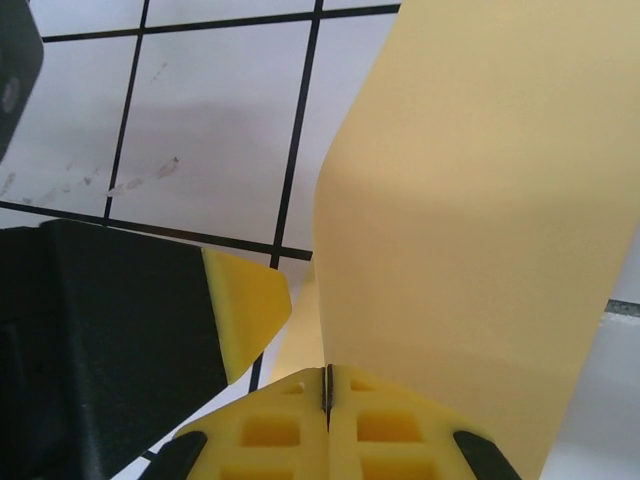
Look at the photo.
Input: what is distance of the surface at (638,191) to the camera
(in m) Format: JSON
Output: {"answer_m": 0.118}
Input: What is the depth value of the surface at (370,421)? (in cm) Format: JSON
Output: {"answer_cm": 7.0}
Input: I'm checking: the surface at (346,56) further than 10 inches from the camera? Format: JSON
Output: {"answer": false}
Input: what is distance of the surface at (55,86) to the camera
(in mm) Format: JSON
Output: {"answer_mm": 226}
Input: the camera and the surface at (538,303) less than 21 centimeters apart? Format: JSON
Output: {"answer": true}
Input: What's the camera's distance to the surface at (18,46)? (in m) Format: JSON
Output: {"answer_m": 0.104}
